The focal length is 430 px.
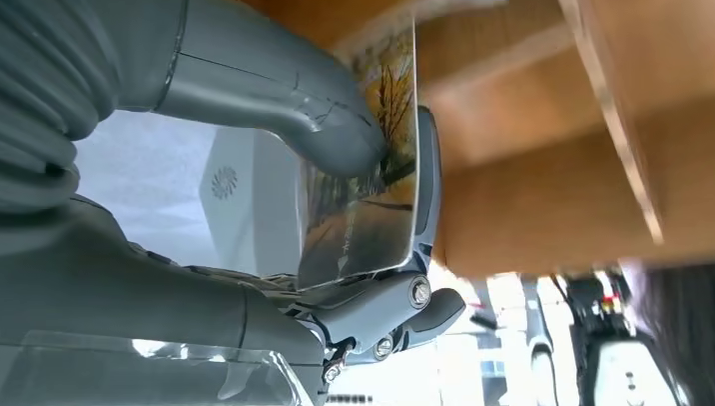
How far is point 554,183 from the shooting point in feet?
0.76

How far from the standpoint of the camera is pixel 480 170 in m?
0.26

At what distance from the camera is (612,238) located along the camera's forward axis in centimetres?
21.3

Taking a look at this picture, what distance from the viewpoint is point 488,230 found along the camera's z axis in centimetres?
24.6

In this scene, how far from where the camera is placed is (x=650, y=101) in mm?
202

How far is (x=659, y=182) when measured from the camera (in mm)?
205

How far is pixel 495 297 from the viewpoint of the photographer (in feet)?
11.86

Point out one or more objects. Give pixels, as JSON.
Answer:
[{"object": "card", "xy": [371, 225]}]
